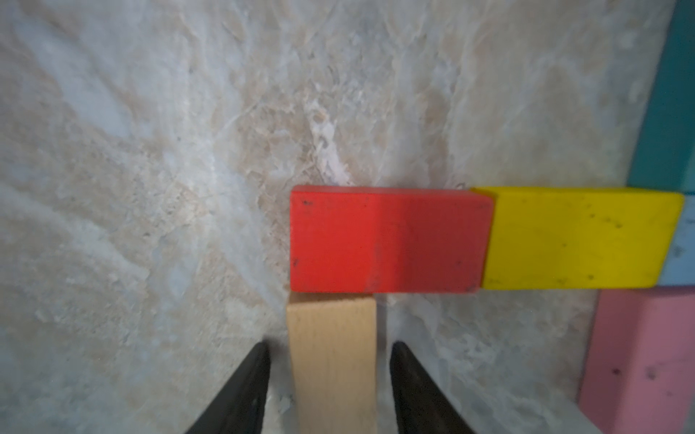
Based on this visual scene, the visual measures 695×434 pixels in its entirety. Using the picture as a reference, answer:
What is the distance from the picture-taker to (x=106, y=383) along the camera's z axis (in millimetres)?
96

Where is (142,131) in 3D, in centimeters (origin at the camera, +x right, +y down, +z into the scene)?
(-6.0, -2.5, 7.7)

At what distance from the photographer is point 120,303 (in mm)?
89

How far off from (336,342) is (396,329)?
31mm

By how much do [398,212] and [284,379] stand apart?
0.264 feet

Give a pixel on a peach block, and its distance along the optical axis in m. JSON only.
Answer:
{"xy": [331, 338], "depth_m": 0.080}

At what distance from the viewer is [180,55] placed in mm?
73

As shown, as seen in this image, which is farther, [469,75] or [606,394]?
[606,394]

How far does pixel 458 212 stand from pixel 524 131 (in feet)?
0.128

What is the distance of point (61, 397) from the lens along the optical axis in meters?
0.097

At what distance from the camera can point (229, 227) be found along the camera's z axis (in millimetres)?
85

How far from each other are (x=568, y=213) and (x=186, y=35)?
0.125m

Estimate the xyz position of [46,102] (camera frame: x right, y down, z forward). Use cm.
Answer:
(-8.7, -3.3, 7.4)

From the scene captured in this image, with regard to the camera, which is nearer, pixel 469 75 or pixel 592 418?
pixel 469 75

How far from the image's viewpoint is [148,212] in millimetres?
82

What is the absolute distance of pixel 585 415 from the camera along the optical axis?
0.106 meters

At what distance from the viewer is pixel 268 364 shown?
9.3 cm
